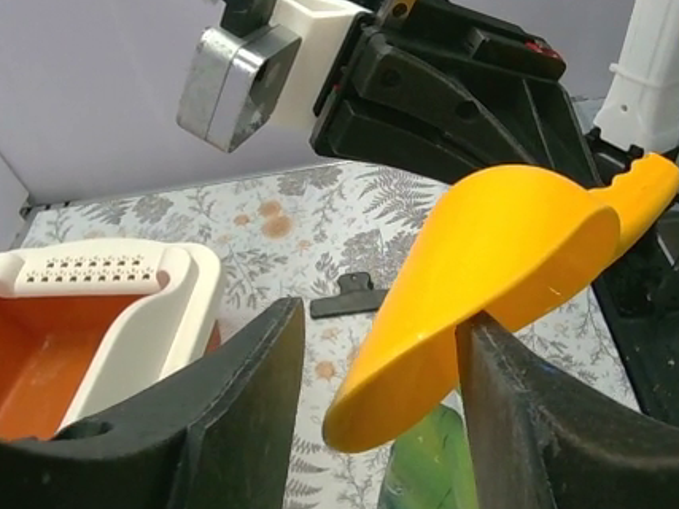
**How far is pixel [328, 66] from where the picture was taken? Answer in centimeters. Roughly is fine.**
25 cm.

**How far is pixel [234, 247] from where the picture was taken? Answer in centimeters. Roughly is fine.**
79 cm.

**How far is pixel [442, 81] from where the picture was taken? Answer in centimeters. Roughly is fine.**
23 cm.

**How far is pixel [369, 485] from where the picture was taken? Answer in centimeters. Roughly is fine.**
53 cm.

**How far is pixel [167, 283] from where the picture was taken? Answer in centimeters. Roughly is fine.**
59 cm.

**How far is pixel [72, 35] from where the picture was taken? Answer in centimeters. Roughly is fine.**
79 cm.

